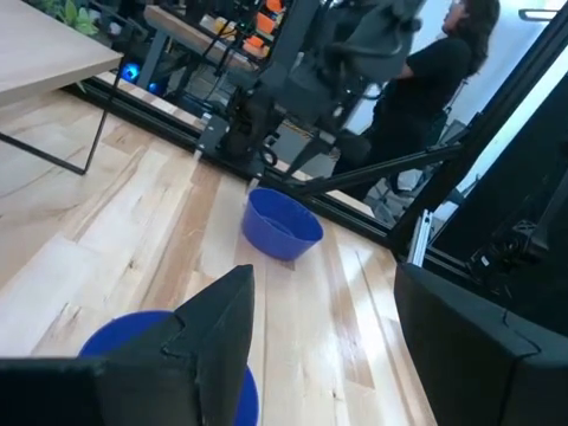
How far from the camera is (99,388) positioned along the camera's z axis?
36 millimetres

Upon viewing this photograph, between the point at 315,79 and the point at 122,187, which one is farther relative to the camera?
the point at 122,187

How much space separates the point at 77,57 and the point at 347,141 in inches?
11.24

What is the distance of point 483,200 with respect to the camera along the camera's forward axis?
2.918m

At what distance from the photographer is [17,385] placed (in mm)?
36

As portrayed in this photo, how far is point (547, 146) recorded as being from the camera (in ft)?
8.373

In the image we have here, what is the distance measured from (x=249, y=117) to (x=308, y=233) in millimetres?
218

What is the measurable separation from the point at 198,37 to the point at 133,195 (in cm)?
174.3

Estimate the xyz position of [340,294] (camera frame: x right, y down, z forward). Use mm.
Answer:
(80, 115, 541)

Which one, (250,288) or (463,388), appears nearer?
(463,388)

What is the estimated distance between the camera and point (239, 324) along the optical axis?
0.281 feet

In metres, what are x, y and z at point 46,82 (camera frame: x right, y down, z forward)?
(-0.167, -0.092, 0.273)

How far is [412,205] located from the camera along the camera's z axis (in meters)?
0.750

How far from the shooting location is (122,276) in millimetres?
366

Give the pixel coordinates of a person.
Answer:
(445, 59)

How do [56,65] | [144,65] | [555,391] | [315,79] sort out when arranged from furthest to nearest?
[144,65] → [315,79] → [56,65] → [555,391]

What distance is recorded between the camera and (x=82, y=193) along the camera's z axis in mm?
439

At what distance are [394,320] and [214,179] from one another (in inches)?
14.20
